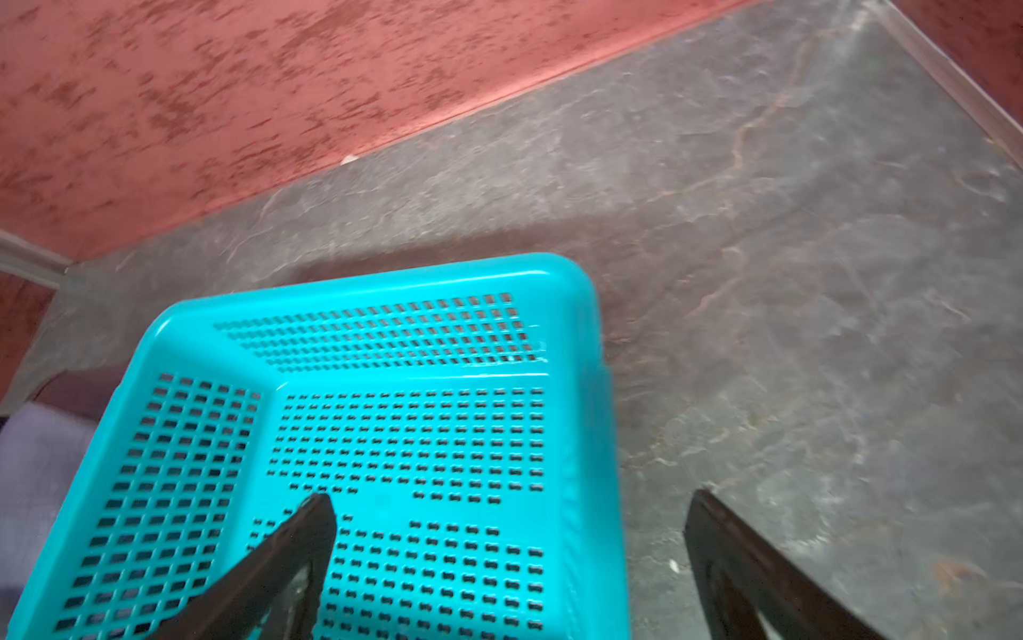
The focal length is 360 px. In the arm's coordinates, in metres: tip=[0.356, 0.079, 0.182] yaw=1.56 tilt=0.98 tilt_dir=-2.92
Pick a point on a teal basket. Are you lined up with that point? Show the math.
Teal basket: at (413, 392)
Spot straight below the gripper: (589, 515)
Offset right in the picture ≈ -0.142 m
Offset up in the picture ≈ 0.087 m
Picture right, in the arm's axes = (cos(yaw), sin(yaw)) = (cos(1.56), sin(1.56)) = (0.011, 1.000)
Picture up, in the arm's axes = (-sin(yaw), cos(yaw)) = (-1.000, 0.011)
Move = offset right · picture right + offset up · picture up = -0.142 · (0.011, 1.000) + 0.087 · (-1.000, 0.011) = (-0.089, -0.141) m
New position = tip + move = (0.356, 0.079) + (-0.089, -0.141) = (0.267, -0.062) m
Distance to move = √((-0.089)² + (-0.141)²) = 0.167 m
Lined up (within 0.02 m)? 0.167 ≥ 0.02, so no
